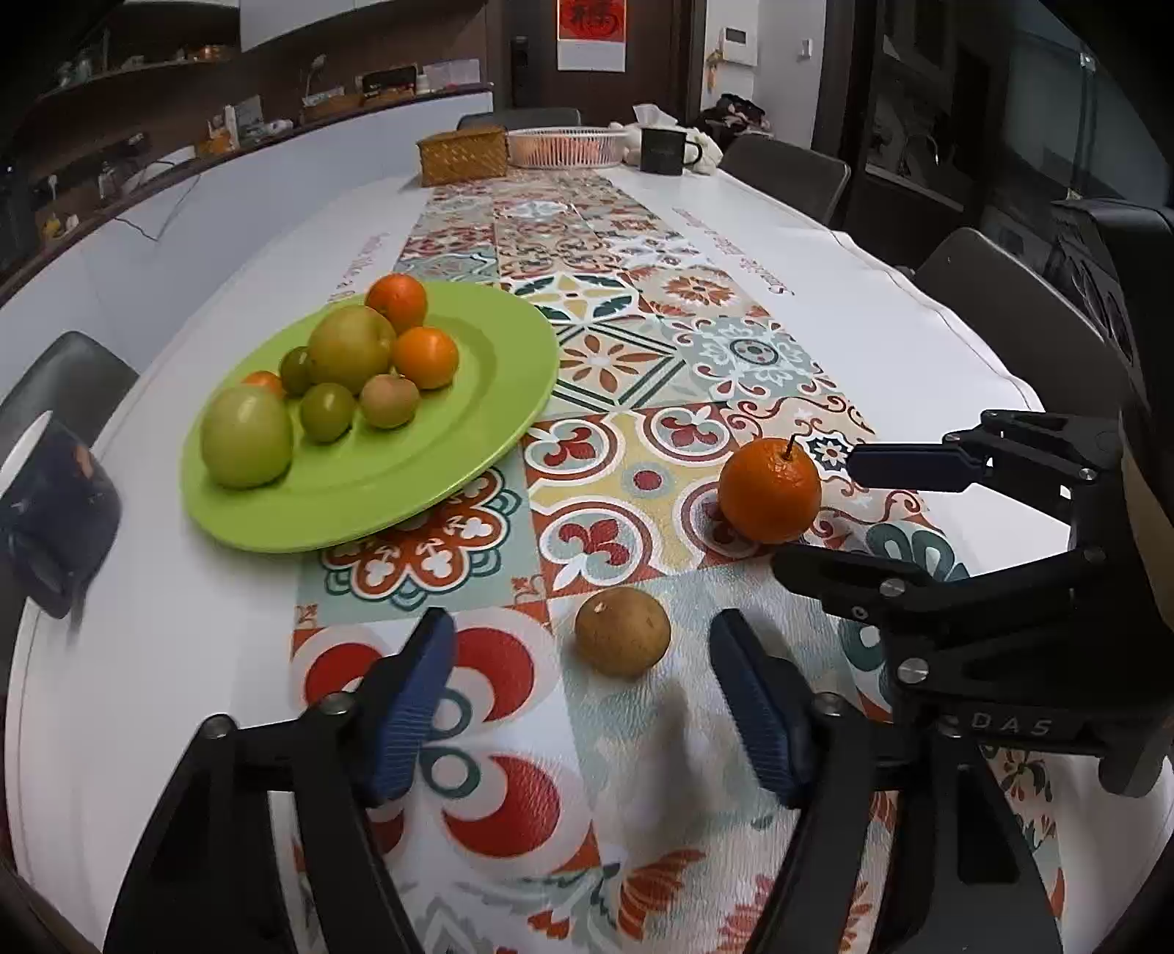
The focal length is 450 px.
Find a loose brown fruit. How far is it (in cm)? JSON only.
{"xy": [622, 630], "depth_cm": 12.2}
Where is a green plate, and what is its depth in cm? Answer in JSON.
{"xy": [468, 439], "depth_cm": 18.2}
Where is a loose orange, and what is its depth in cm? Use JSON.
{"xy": [767, 490], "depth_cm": 14.7}
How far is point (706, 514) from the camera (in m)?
0.177
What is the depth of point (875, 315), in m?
0.321
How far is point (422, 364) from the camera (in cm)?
20.0
